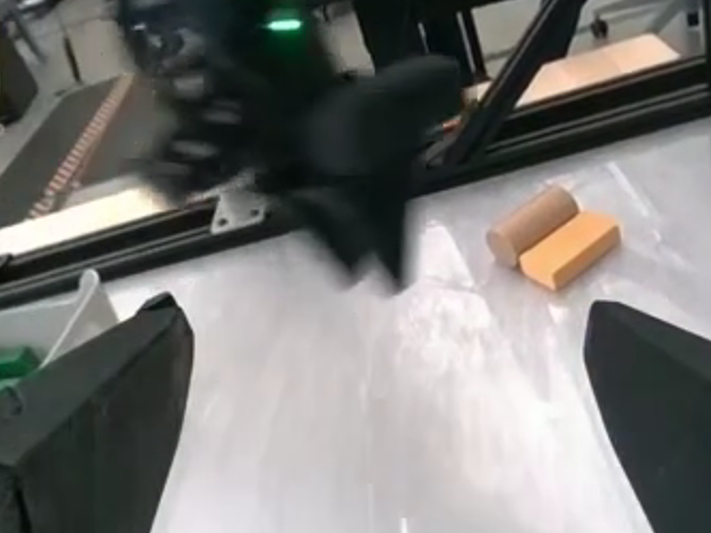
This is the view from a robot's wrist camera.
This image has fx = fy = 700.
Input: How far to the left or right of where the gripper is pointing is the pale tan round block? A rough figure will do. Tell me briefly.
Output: For the pale tan round block: 12cm to the right.
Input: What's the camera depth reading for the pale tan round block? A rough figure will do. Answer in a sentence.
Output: Its depth is about 46cm.
